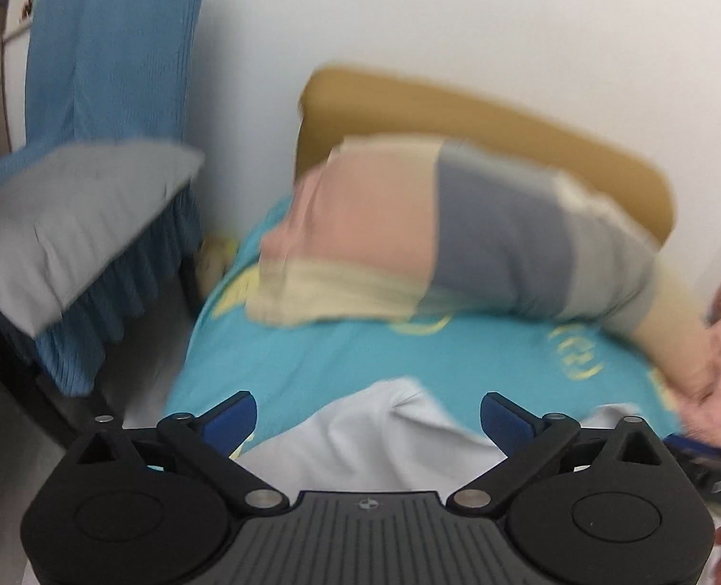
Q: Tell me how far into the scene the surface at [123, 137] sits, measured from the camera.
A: approx. 42.8 cm
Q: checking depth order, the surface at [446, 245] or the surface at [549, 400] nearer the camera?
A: the surface at [549, 400]
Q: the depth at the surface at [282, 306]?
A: approx. 27.5 cm
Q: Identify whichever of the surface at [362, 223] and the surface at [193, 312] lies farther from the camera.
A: the surface at [193, 312]
